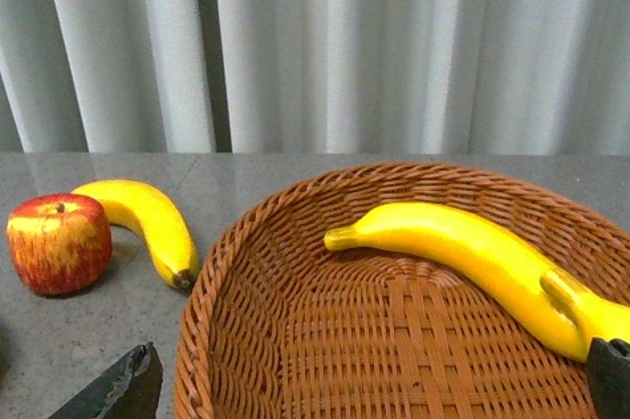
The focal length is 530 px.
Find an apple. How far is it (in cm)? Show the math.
Location: (59, 232)
Edge pixels: (52, 193), (68, 291)
Size in pixels = √((68 − 52)² + (291 − 193)²) = 99 px
Physical size ≈ 7.2 cm
Distance from the camera = focal length × physical size / size in pixels = 530 × 7.2 / 99 = 38.5 cm
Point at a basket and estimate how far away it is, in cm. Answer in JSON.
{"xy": [365, 402], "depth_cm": 27.7}
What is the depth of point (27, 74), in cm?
59.6
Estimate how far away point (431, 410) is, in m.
0.273
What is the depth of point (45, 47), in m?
0.597
